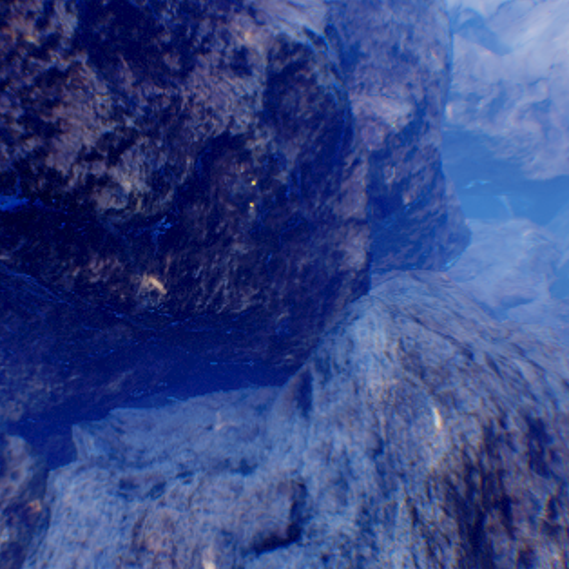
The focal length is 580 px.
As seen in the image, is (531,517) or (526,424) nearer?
(531,517)

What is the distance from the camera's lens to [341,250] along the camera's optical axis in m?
5.73

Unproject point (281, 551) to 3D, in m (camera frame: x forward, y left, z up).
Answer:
(3.78, 0.04, -1.74)

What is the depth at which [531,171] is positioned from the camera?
11.6m

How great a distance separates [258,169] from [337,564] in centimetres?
271

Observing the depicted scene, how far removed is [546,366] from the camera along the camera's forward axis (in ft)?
19.5

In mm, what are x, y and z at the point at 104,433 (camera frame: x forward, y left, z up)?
(5677, 1866, -1544)

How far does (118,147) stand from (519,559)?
370 centimetres

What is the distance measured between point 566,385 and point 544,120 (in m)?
7.24

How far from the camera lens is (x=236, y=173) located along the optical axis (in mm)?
4323

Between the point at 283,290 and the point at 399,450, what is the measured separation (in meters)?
1.56

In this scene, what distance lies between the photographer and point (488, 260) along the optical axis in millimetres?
12177

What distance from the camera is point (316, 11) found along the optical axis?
5.61 metres

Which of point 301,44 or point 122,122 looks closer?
point 122,122

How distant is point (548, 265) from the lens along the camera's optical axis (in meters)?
12.0

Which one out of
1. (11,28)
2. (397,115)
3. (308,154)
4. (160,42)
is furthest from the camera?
(397,115)

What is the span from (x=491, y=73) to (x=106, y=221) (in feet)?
31.9

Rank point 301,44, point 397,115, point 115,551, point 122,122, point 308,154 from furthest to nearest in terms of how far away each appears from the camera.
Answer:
point 397,115
point 308,154
point 301,44
point 115,551
point 122,122

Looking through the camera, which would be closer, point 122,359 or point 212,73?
point 212,73

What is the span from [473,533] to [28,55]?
4.04 meters

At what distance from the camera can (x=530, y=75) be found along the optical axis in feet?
37.8

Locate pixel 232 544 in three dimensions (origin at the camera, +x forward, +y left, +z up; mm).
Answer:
(4071, 387, -1854)

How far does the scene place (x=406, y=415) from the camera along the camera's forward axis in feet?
14.8
